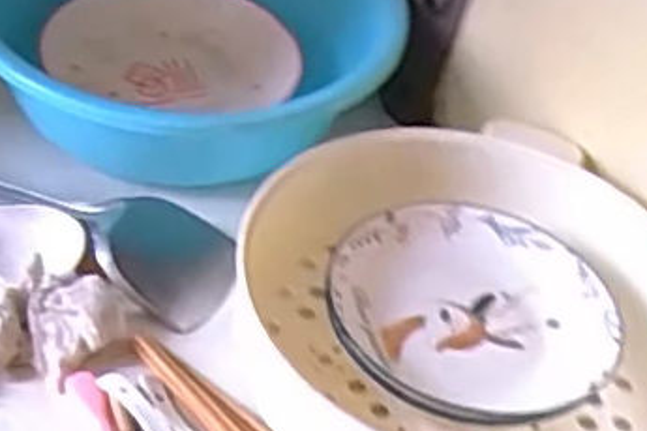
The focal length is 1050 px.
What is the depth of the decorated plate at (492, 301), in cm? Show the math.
Opposite edges: (328, 314), (620, 314)
Actual span ≈ 18.5 cm
Span in pixels = 620 − 328 = 292 px
Depth = focal length × actual span / span in pixels = 1050 × 18.5 / 292 = 66.5 cm
